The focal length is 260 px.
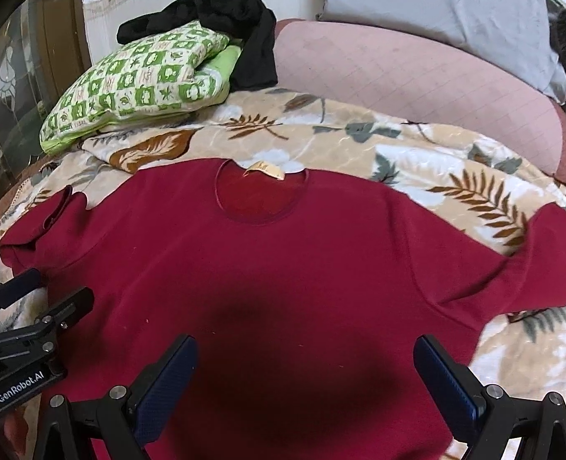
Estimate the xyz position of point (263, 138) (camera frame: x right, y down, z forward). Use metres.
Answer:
(-0.028, -0.126, 0.339)

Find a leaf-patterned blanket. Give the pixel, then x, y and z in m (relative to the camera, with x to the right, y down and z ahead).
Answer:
(445, 168), at (0.215, -0.090, 0.289)

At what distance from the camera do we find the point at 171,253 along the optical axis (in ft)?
0.701

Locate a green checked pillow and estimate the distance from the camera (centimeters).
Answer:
(142, 81), 35.4 centimeters

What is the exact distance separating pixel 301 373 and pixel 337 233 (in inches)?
4.89

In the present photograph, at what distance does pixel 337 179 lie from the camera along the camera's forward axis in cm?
27.4

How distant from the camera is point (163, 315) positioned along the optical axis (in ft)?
0.560

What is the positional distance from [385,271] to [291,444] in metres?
0.146

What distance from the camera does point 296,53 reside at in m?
0.403

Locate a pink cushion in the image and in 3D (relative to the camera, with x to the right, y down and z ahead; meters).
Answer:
(425, 81), at (0.240, -0.275, 0.348)

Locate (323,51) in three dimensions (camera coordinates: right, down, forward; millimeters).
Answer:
(66, -336, 389)

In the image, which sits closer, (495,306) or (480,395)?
(480,395)

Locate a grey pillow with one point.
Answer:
(437, 6)

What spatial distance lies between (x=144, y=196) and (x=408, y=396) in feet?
1.034

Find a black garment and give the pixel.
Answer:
(234, 23)

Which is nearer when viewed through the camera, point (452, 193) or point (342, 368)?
point (342, 368)

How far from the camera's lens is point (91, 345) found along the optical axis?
0.148 meters

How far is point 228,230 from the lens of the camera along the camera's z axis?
0.233 m

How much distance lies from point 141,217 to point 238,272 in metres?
0.135

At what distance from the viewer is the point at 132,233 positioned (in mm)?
231

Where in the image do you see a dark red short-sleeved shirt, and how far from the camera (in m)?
[280, 259], 0.206 m

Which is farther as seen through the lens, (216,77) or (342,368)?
(216,77)

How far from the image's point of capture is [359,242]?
0.214 metres
